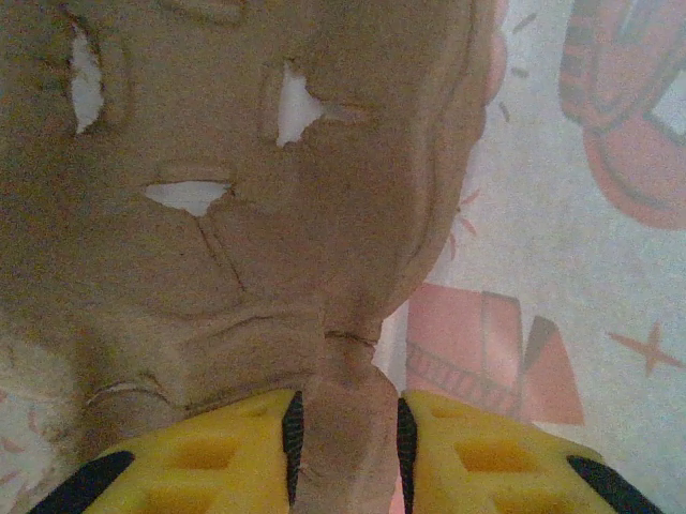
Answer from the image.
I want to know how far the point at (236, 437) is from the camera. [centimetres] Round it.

It's 7 centimetres away.

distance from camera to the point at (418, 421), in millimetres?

Its depth is about 74 millimetres.

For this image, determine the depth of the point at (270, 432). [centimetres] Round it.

Maybe 7 centimetres.

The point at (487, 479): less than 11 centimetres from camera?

Yes

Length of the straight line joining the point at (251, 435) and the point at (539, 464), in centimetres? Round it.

Approximately 4 centimetres.

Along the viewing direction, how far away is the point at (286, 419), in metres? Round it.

Looks like 0.08 metres.

